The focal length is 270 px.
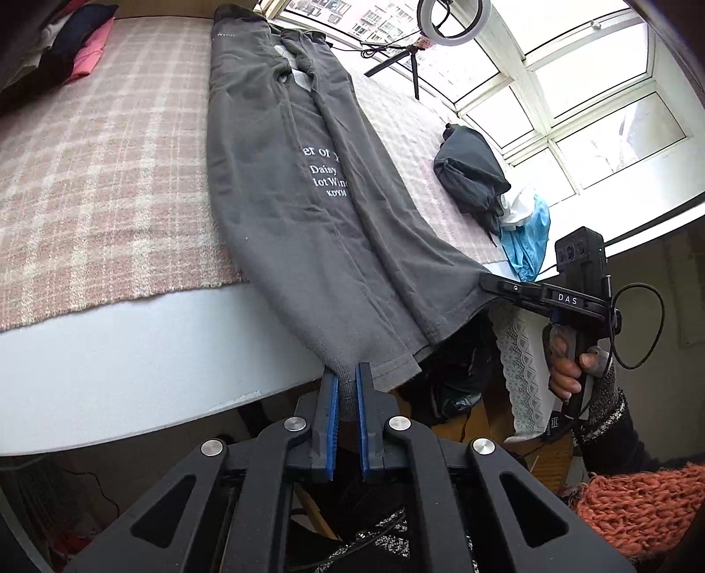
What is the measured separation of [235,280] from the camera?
0.18 m

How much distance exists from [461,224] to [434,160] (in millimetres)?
145

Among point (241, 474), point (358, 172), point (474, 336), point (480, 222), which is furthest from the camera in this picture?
point (474, 336)

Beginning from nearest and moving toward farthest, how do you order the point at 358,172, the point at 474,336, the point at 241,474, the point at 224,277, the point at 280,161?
1. the point at 241,474
2. the point at 224,277
3. the point at 280,161
4. the point at 358,172
5. the point at 474,336

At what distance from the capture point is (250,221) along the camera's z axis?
0.19m

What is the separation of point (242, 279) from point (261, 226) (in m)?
0.04

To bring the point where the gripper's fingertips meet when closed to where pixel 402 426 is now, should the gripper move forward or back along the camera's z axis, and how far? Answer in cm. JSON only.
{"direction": "back", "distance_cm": 5.5}

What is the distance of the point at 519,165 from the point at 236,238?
1.91 m

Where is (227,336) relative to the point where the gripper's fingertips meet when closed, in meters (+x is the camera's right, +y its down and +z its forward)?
(-0.080, -0.009, 0.036)

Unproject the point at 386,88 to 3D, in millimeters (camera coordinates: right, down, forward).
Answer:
(96, -518, 521)

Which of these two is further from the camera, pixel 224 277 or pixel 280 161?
pixel 280 161

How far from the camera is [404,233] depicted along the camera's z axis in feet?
0.94

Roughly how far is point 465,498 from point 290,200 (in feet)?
0.76

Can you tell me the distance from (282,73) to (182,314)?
1.104ft

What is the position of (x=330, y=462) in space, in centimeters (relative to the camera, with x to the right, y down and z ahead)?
(-0.5, 4.7, 6.7)

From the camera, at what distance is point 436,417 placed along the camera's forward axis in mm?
833

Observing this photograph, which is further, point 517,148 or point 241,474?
point 517,148

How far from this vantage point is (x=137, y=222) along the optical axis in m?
0.14

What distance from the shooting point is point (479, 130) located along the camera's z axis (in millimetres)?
1095

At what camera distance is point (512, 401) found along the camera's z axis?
1007mm

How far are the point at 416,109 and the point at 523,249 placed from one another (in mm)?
466

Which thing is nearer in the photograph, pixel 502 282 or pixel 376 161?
pixel 502 282

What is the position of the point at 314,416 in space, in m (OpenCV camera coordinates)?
(-0.011, 0.041, 0.086)

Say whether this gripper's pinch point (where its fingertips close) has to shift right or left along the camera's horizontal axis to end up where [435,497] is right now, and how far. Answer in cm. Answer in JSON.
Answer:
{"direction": "right", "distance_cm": 2.0}

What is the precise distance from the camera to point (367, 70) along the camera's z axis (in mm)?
503

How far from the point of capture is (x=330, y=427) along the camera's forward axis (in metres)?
0.08

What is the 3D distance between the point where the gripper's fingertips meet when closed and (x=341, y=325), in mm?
49
